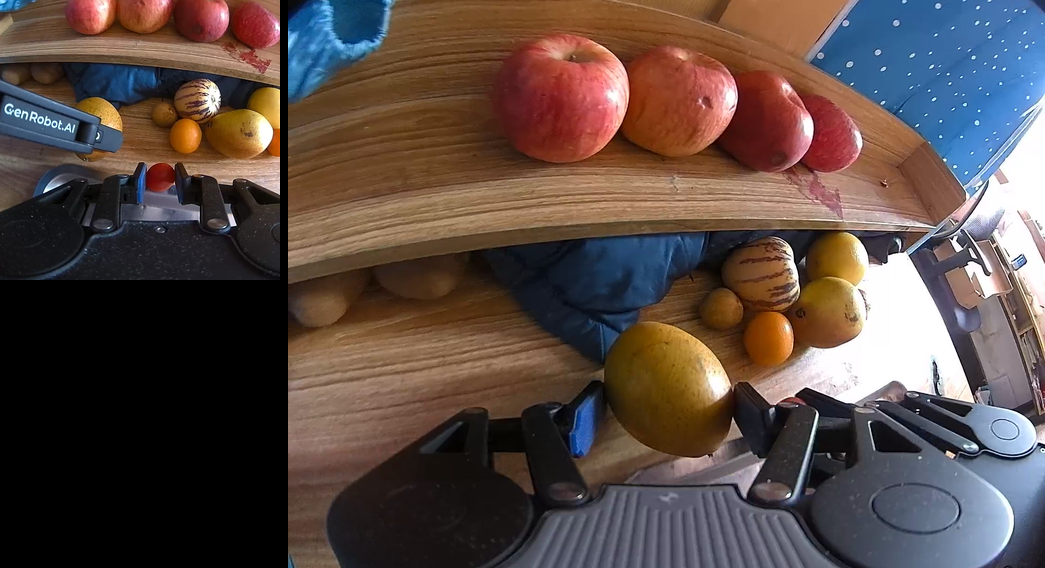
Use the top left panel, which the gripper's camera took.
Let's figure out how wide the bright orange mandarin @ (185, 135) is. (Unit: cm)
I'd put it at 3 cm.

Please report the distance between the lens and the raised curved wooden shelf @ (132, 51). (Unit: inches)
8 in.

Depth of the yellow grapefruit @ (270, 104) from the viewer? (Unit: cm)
Its depth is about 20 cm.

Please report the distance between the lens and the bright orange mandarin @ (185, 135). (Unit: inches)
Looks like 8 in.

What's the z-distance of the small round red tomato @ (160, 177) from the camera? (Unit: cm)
It's 13 cm away.

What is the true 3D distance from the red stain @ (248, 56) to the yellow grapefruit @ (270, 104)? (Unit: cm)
Roughly 6 cm.

